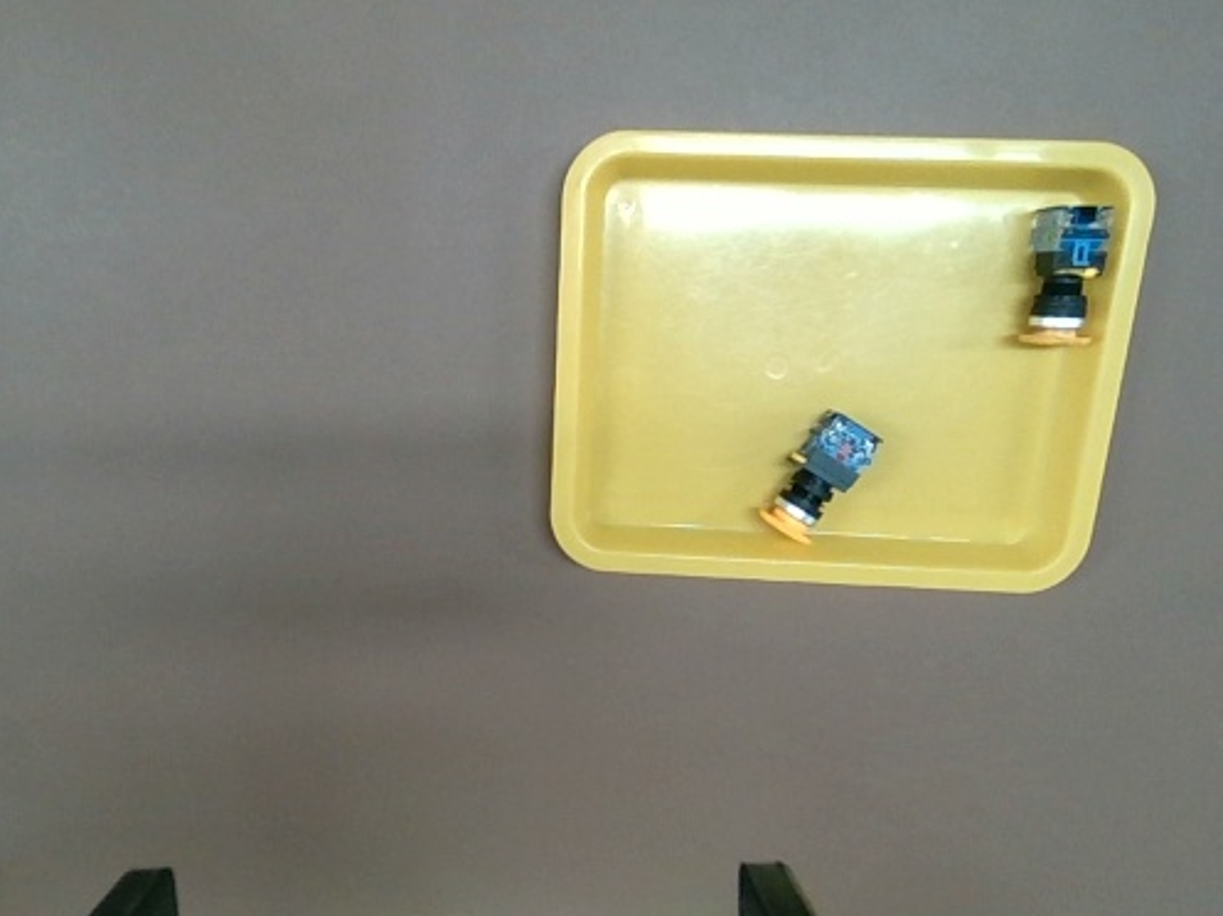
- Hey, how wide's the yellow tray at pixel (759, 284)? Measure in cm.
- Best guess: 33.4 cm.
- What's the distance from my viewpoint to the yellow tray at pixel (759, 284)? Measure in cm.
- Roughly 58.1 cm from the viewpoint.
